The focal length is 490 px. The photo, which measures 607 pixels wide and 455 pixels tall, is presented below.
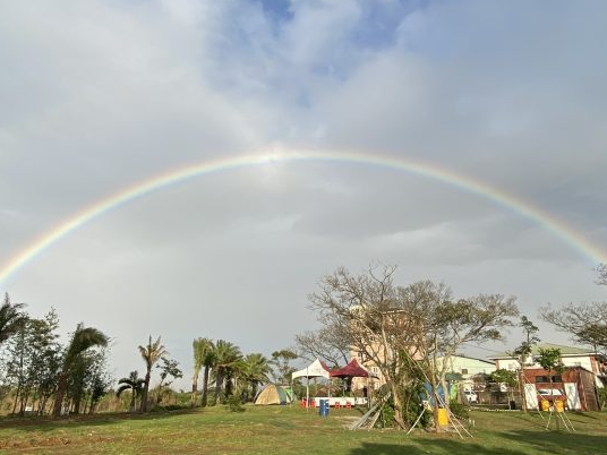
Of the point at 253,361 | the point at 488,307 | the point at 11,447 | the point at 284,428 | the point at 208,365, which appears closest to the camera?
the point at 11,447

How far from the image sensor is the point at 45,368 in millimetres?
37235

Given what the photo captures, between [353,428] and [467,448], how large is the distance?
26.3 ft

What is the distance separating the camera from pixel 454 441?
18793 millimetres

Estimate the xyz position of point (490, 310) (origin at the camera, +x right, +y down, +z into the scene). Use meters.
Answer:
(12.91, 5.75, 34.38)

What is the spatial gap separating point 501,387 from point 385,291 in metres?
35.8

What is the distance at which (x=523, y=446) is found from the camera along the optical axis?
17.6 metres

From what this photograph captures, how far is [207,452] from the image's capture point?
14617 millimetres

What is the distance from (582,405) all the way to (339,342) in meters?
23.6

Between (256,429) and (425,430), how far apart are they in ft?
25.7

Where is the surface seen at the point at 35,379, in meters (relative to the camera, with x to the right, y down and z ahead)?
(-19.98, 11.38, 36.84)

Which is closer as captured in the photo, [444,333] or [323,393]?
[444,333]

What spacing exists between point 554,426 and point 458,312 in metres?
9.45

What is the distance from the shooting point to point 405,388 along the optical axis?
2507cm

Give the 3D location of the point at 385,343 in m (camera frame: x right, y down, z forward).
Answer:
(4.23, 6.00, 25.69)

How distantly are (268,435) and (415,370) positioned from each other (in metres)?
8.34

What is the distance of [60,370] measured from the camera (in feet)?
123

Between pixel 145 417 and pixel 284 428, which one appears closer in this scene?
pixel 284 428

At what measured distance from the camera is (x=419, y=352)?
2786 cm

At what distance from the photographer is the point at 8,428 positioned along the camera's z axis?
71.6ft

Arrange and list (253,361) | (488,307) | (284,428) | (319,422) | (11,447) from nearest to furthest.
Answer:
(11,447) < (284,428) < (319,422) < (488,307) < (253,361)

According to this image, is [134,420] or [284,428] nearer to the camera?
[284,428]

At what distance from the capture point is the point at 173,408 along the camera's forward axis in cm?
4435
